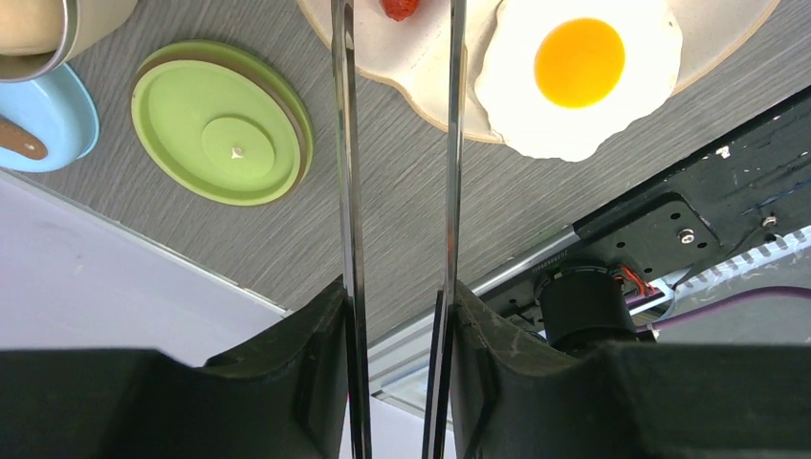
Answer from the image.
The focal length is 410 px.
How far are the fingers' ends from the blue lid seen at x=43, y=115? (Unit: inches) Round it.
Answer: About 10 in.
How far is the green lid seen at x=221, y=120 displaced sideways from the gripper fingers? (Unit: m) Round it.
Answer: It's 0.11 m left.
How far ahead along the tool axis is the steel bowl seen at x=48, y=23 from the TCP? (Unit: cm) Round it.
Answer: Roughly 11 cm ahead of the tips.
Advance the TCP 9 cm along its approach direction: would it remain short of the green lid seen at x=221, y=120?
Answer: Yes.
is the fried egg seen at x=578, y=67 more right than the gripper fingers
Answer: Yes.
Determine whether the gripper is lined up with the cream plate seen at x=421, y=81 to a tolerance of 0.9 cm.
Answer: No.
